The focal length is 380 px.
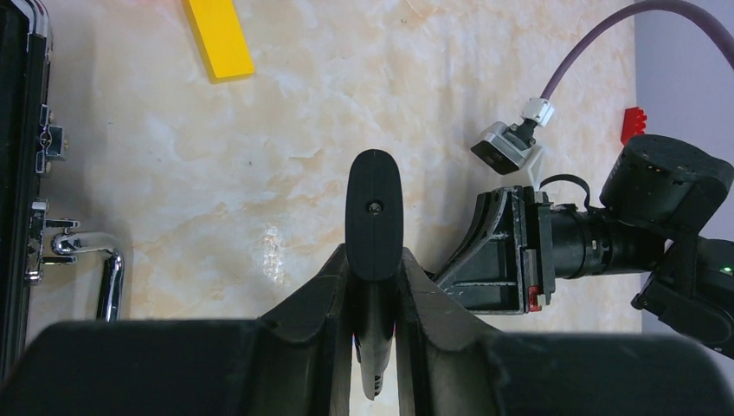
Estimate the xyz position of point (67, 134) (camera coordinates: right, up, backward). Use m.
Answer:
(-0.152, 0.036, -0.184)

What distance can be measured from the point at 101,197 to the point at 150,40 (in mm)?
91

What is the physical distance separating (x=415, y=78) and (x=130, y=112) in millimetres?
222

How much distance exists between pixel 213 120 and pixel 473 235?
222 mm

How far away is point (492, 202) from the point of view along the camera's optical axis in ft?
1.03

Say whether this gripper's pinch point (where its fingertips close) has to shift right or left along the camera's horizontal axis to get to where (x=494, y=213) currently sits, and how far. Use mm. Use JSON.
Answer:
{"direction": "right", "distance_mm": 96}

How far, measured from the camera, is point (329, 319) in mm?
83

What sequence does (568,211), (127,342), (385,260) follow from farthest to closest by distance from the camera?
(568,211), (385,260), (127,342)

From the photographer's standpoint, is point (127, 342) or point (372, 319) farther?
point (372, 319)

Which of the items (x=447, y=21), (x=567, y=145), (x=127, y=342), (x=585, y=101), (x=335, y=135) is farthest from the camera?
(x=585, y=101)

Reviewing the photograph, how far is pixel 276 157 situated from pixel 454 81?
0.20 m

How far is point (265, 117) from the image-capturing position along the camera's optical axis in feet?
0.81

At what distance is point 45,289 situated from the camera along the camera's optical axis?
17.5 cm

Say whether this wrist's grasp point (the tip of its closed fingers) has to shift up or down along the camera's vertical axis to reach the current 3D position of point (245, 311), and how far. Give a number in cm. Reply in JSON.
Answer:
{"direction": "down", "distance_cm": 4.6}

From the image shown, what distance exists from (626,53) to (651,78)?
0.10 m

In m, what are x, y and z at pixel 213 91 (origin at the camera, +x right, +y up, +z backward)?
(-0.097, 0.071, -0.227)

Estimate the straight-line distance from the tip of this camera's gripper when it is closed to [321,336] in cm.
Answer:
7.7

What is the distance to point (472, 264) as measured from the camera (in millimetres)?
299

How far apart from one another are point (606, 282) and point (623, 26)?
440mm

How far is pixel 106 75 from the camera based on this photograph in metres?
0.19

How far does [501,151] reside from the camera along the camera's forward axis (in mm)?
315

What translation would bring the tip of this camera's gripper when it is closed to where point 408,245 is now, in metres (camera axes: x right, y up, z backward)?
(0.030, -0.013, -0.170)

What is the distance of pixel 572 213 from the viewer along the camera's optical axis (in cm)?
31.7

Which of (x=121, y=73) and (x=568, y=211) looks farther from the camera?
(x=568, y=211)

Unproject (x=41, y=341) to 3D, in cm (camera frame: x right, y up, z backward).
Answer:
(-3.0, -1.2, -3.4)

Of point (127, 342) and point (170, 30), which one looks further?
point (170, 30)

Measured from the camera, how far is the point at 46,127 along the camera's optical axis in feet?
0.50
